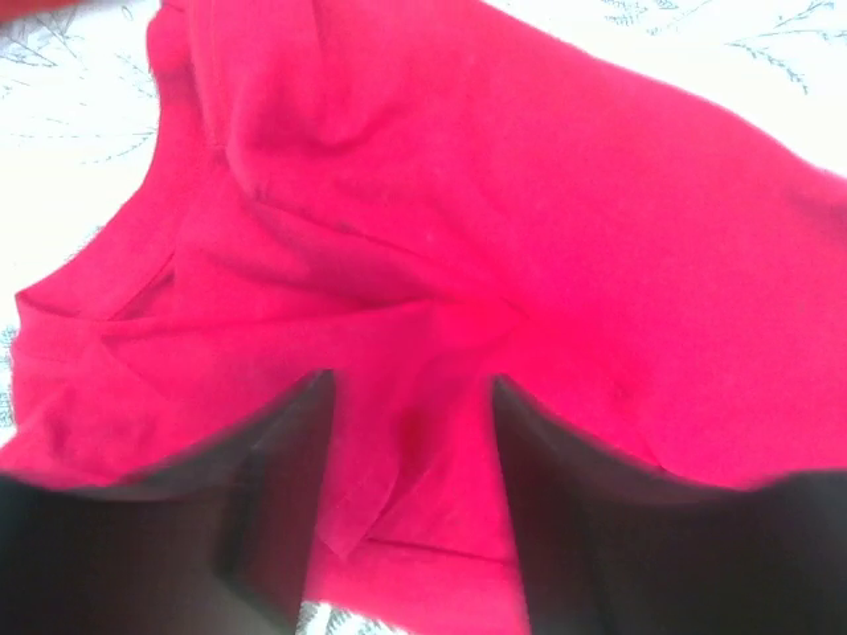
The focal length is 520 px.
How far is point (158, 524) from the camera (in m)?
0.05
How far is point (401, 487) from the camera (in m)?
0.21
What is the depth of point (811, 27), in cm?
17.9
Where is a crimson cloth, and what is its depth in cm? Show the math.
Location: (413, 197)
Endpoints: (339, 602), (572, 47)
Apparent span = √((572 − 339)² + (602 − 47)²) = 602 px
Real span ≈ 23.7 cm
Distance = focal length × real span / apparent span = 520 × 23.7 / 602 = 20.5 cm
